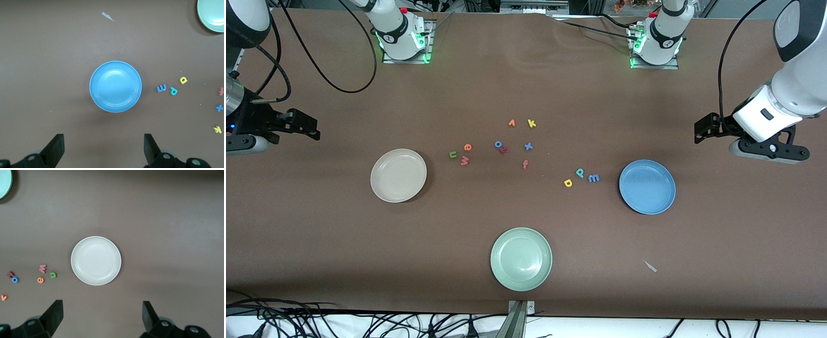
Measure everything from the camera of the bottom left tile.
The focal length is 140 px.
### From fingertips to the beige plate seen at (96,260), what's the distance? Roughly is fine.
395 millimeters

